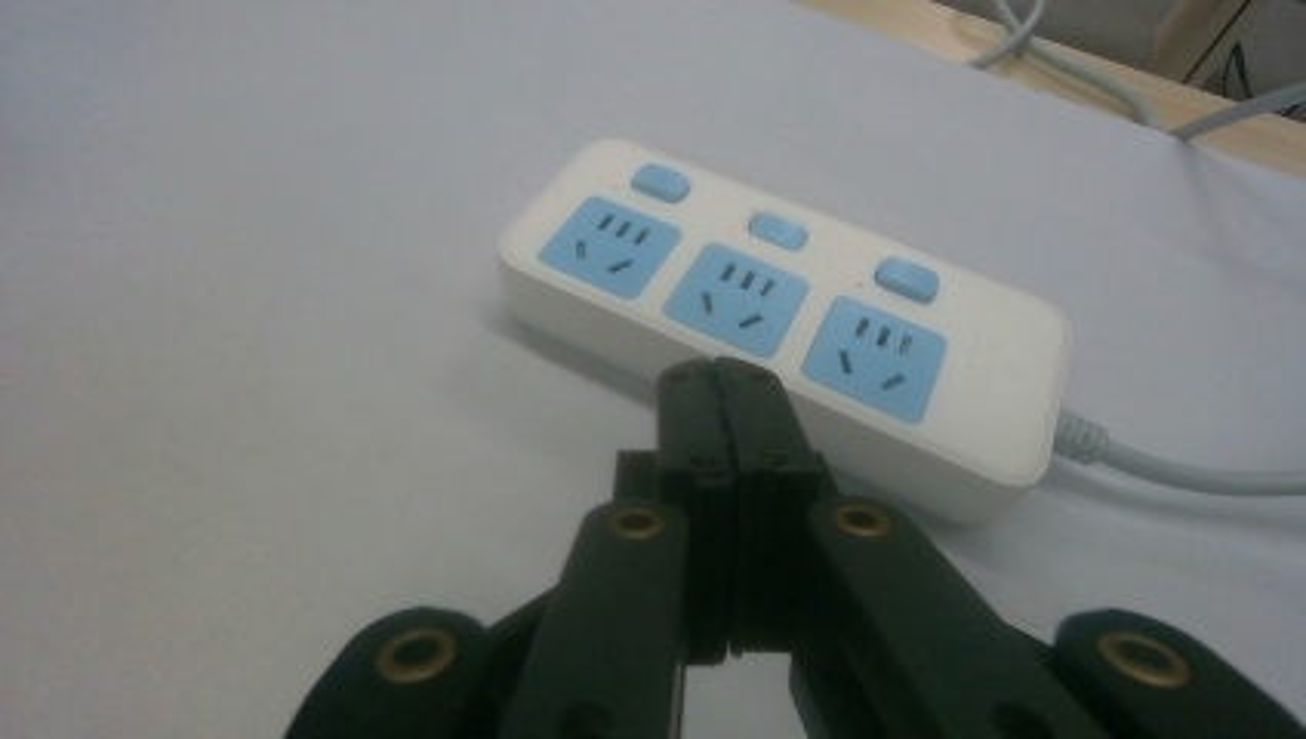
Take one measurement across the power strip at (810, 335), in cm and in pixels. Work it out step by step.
Real span ~ 16.4 cm
Edges: (520, 219), (1051, 432)
Apparent span = sqrt((1051 - 520)**2 + (432 - 219)**2) = 572 px
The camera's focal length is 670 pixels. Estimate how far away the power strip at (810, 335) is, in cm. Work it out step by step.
Depth = focal length * real span / apparent span = 670 * 16.4 / 572 = 19.2 cm
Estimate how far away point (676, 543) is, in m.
0.07
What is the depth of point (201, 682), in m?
0.16
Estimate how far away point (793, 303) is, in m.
0.20
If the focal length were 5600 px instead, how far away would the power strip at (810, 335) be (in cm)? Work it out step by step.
Depth = focal length * real span / apparent span = 5600 * 16.4 / 572 = 160.6 cm
